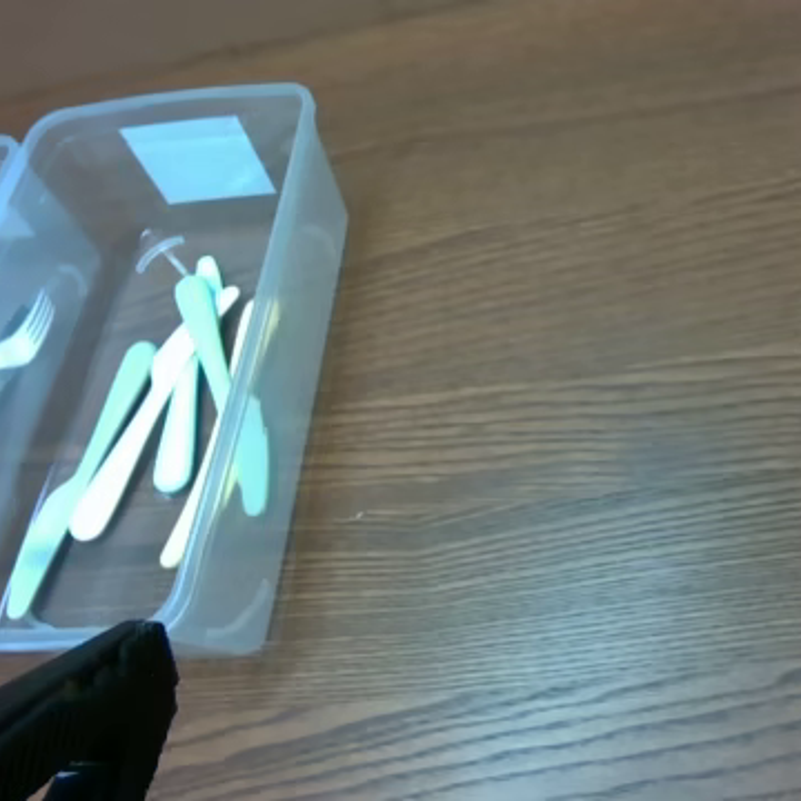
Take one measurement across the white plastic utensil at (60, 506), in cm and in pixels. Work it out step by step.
Real size ≈ 17.1 cm
Endpoints: (6, 610), (147, 342)
Size in the image = √((147 - 6)² + (610 - 342)²) = 303 px
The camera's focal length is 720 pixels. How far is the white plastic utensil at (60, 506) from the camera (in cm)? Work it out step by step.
Distance = focal length · real size / size in the image = 720 · 17.1 / 303 = 40.6 cm
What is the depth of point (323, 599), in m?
0.362
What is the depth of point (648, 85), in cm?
50.7
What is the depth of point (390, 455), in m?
0.396
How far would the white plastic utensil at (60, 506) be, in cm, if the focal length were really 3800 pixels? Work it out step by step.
Distance = focal length · real size / size in the image = 3800 · 17.1 / 303 = 214.5 cm
